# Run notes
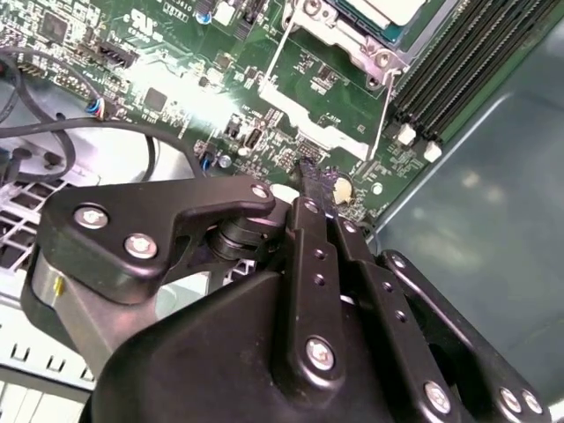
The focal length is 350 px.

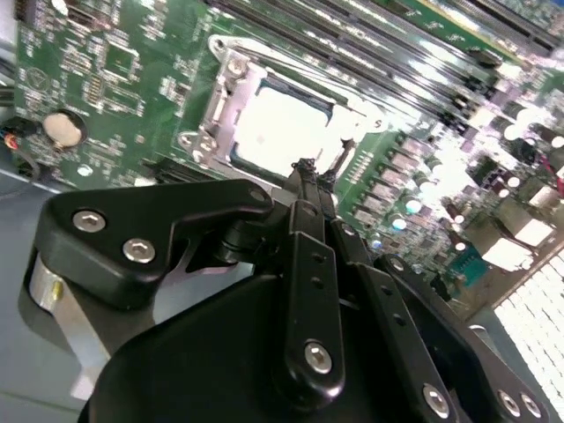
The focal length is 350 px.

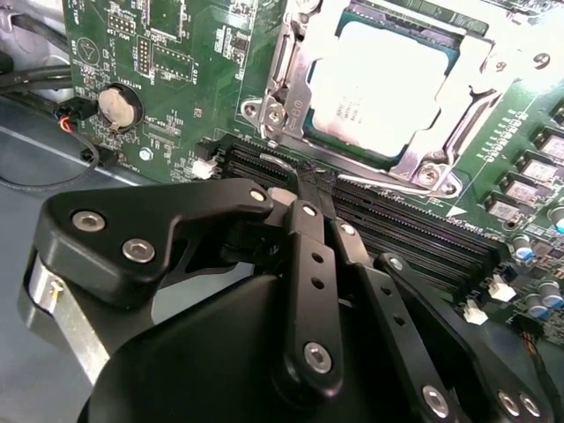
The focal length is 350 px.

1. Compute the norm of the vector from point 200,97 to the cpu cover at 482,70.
Somewhere around 115 millimeters.
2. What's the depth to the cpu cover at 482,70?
Roughly 119 millimeters.
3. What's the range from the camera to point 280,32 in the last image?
I'd say 131 millimeters.
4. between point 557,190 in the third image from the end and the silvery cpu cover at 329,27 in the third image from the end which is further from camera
That would be the silvery cpu cover at 329,27 in the third image from the end.
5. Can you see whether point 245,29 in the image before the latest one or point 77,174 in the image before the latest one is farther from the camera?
Point 77,174 in the image before the latest one is farther.
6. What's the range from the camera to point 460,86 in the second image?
Depth: 179 millimeters.
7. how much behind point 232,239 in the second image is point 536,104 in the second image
79 millimeters, approximately.
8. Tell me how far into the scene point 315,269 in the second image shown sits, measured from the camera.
I'd estimate 87 millimeters.
